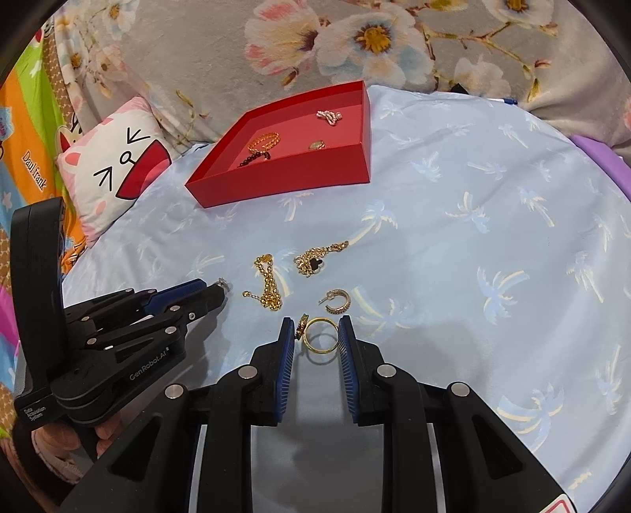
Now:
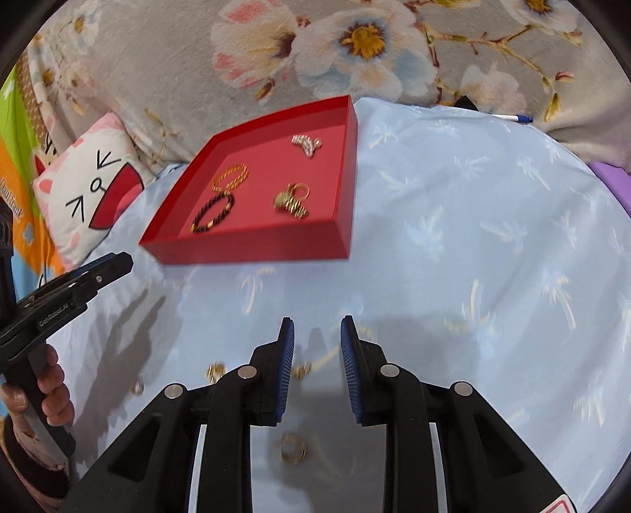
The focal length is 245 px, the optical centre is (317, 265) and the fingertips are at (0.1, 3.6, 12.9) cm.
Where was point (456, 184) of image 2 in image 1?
[448, 139]
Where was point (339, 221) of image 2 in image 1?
[363, 148]
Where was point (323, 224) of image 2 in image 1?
[351, 147]
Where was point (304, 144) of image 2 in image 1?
[328, 116]
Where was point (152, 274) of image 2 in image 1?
[192, 215]
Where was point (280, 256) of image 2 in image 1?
[314, 184]
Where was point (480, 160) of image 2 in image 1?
[467, 125]
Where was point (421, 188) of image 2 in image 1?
[421, 142]
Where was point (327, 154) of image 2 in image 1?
[346, 124]
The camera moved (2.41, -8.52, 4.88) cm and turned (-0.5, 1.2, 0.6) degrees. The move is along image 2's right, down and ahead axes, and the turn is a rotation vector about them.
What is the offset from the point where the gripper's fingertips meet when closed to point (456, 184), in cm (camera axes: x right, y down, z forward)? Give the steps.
Same point in image 1: (448, 139)
Lens distortion: too large to triangulate
Estimated depth ≈ 20.5 cm
Right of the camera ≈ 13.9 cm
Down from the camera ≈ -8.0 cm
Offset = (right, down, depth) - fingertips = (13.9, -8.0, 20.5) - (0.1, 3.6, 12.9) = (13.8, -11.6, 7.6) cm
Would the fingertips close on that exact spot? no
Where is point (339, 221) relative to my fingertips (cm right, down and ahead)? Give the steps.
Same point in image 1: (363, 148)
Lens distortion: too large to triangulate
Estimated depth ≈ 16.6 cm
Right of the camera = (x - centre x) × depth / focal length = (339 - 317) × 16.6 / 245 = 1.5 cm
Down from the camera = (y - centre y) × depth / focal length = (221 - 265) × 16.6 / 245 = -3.0 cm
Offset = (right, down, depth) - fingertips = (1.5, -3.0, 16.6) - (0.1, 3.6, 12.9) = (1.4, -6.6, 3.7) cm
Would the fingertips close on that exact spot? no
